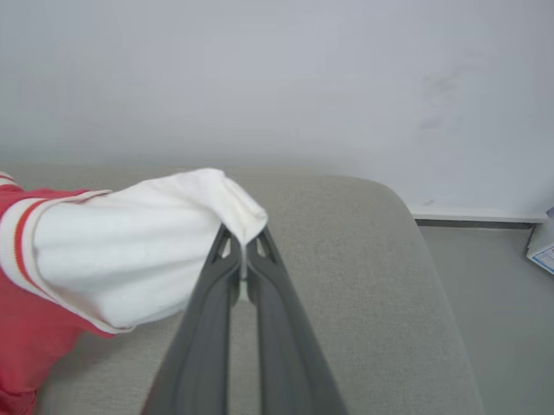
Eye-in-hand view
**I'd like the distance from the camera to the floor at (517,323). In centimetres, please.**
70.8 centimetres

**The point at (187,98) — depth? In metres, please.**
0.505 metres

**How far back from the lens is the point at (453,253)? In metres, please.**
0.853 metres

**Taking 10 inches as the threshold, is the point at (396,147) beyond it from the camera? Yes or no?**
yes

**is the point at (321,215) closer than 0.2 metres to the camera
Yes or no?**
no

